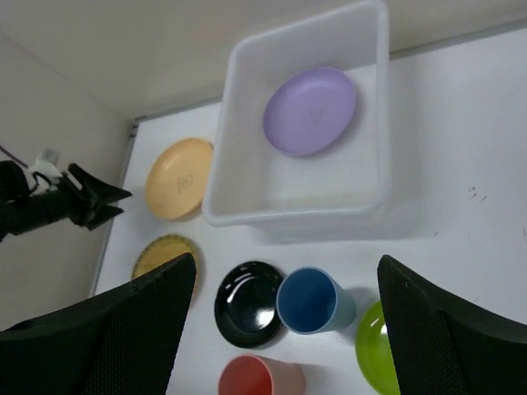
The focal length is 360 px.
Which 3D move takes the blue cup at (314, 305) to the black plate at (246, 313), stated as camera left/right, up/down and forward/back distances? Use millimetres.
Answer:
117 left, 34 down, 79 forward
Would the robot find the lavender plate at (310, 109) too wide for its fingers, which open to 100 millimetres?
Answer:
yes
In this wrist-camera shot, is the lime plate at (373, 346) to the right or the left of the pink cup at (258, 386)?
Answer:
right
